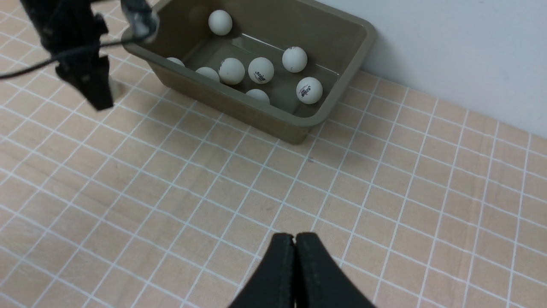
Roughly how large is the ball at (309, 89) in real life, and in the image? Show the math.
True span ~ 3.9 cm
Edge pixels: (309, 77), (309, 104)
Span in the image = 104 - 77 = 27 px
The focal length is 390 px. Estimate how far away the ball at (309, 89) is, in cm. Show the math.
Depth = focal length * true span / span in the image = 390 * 3.9 / 27 = 56.3 cm
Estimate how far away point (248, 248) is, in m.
0.47
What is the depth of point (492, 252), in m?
0.48
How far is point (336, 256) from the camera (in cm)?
46.8
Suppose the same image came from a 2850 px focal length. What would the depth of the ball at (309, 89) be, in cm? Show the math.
Depth = focal length * true span / span in the image = 2850 * 3.9 / 27 = 411.7 cm
